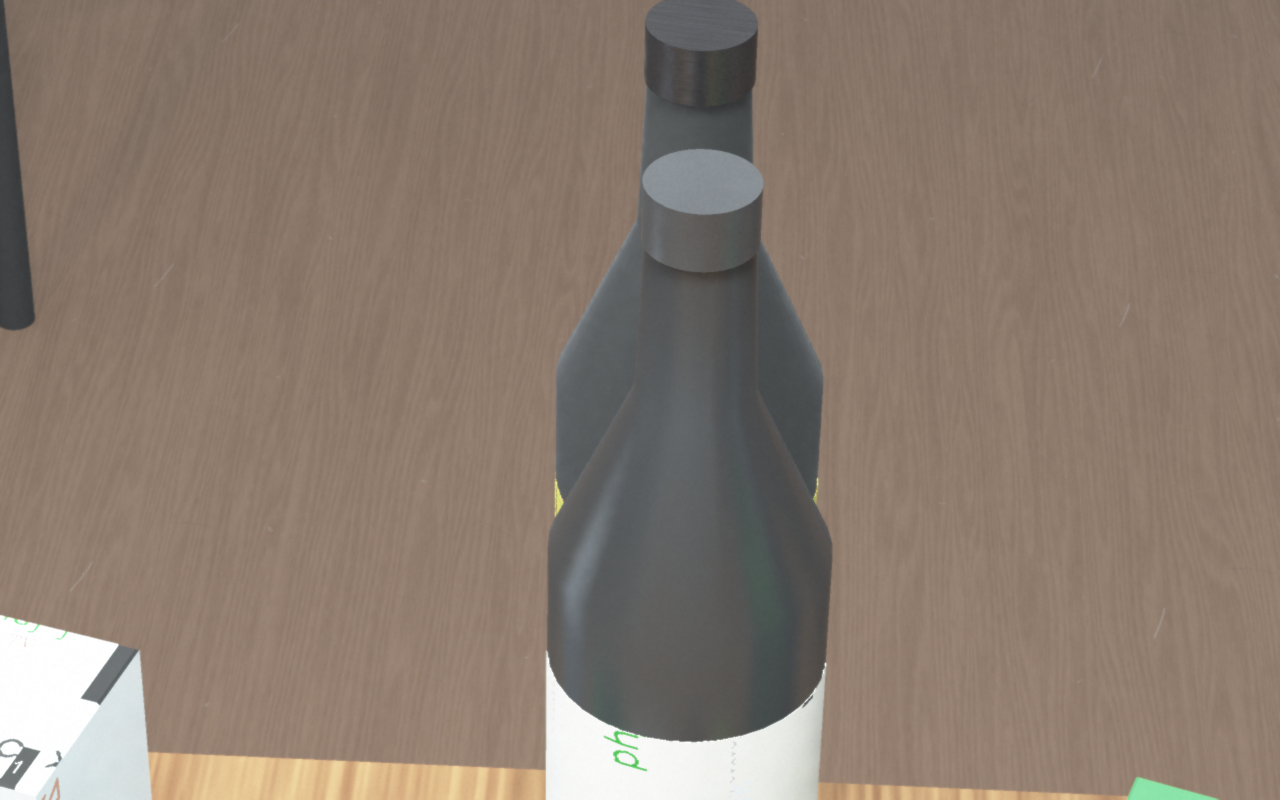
Is the bottle at x=690, y=538 nearer than 0.4 m to the camera or not? -> no
Compute the norm of the vector from the bottle at x=690, y=538 to the spot at x=964, y=462. -> 1.57 m
What's the distance to the spot at x=1271, y=302 from the camera position? -> 2.64 m
